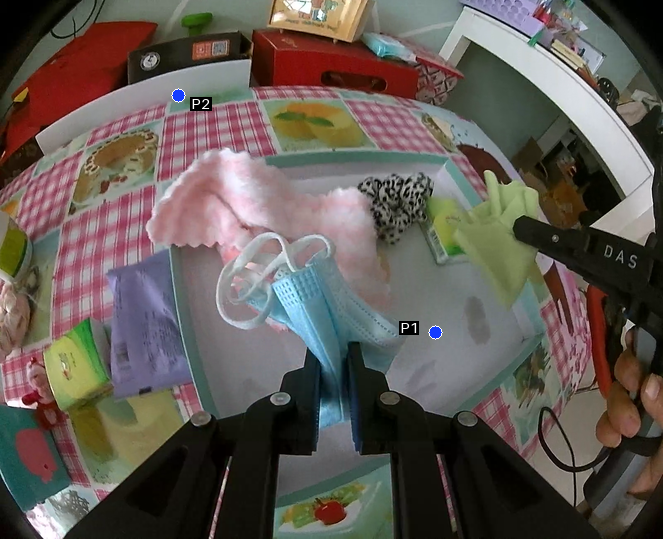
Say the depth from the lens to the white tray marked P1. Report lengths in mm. 191 millimeters
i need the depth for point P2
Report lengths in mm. 253 millimeters
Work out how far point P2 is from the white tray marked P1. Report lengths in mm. 457 millimeters
